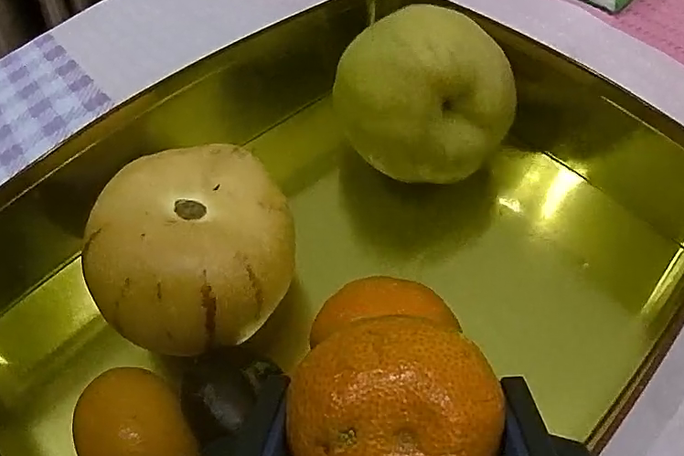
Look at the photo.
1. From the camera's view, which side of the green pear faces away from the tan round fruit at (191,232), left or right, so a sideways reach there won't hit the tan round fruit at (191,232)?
right
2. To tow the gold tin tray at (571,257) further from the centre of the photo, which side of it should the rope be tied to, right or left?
right
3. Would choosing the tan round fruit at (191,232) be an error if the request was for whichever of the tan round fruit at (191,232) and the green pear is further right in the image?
yes
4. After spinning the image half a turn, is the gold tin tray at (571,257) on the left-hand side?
yes
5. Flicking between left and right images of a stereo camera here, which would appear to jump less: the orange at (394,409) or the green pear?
the green pear
